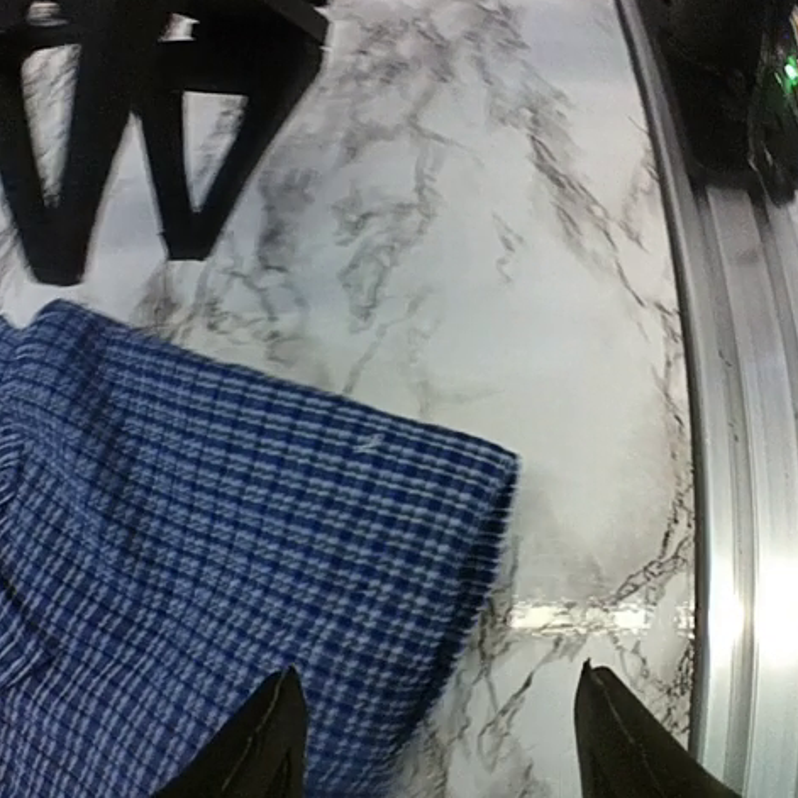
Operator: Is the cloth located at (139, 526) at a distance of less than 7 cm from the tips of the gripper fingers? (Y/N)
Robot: N.
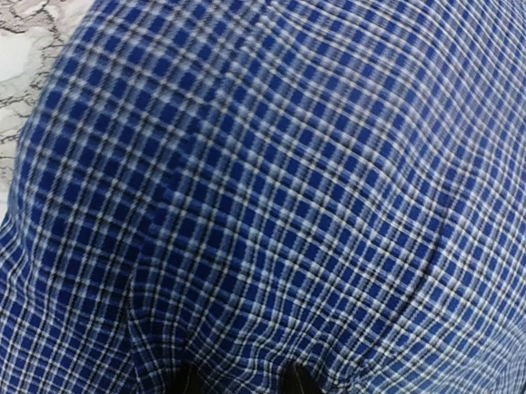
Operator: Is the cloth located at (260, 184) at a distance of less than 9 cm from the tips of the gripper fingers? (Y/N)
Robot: Y.
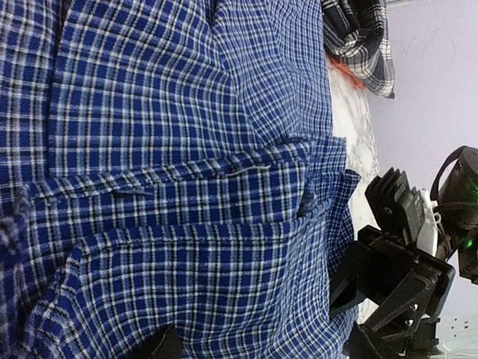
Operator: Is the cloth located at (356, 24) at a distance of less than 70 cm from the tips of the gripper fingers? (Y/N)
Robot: Y.
